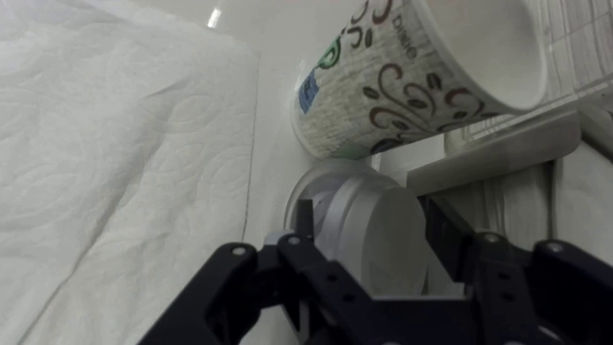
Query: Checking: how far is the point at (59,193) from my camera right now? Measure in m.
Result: About 0.140 metres from the camera.
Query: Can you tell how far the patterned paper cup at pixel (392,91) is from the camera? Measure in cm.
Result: 14.0 centimetres or so.
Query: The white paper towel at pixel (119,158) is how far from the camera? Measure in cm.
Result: Its depth is about 15.4 centimetres.
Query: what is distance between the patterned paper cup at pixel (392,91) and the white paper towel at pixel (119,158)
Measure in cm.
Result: Best guess: 12.0 centimetres.
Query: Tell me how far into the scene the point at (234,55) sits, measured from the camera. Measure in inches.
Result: Estimated at 7.9 inches.
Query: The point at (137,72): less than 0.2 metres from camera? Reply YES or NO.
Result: YES
